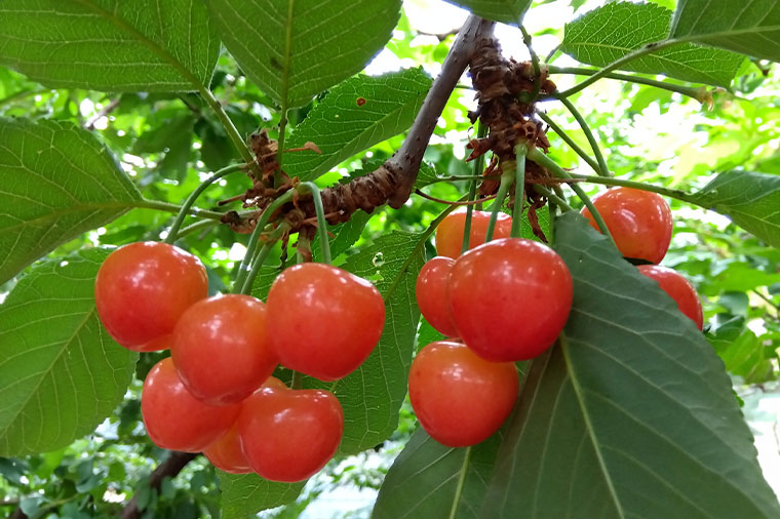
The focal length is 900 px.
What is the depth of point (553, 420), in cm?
15.8
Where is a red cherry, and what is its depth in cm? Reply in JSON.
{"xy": [510, 298], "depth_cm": 15.0}
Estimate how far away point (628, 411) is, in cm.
15.2
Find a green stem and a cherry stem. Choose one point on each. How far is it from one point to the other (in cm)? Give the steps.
Green stem: pixel (629, 79), depth: about 21.6 cm
Cherry stem: pixel (473, 189), depth: about 19.8 cm
Gap in the image plane: about 4.8 cm
Depth gap = 21.6 - 19.8 = 1.8 cm
Straight-line distance = sqrt(gap in the image plane^2 + depth gap^2) = sqrt(4.8^2 + 1.8^2) = 5.1 cm
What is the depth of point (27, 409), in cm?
21.6
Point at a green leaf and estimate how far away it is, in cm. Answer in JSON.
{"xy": [356, 119], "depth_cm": 23.4}
